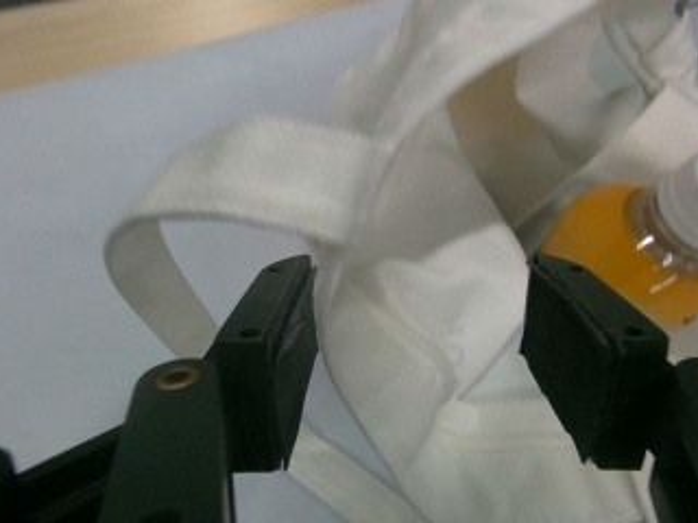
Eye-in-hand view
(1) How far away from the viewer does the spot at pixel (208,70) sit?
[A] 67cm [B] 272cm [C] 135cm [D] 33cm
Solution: [D] 33cm
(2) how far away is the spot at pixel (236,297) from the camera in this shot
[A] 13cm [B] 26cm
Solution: [B] 26cm
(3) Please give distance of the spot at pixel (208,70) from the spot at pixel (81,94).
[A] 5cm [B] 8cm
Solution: [B] 8cm
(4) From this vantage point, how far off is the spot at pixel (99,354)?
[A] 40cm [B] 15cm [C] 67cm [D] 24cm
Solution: [D] 24cm
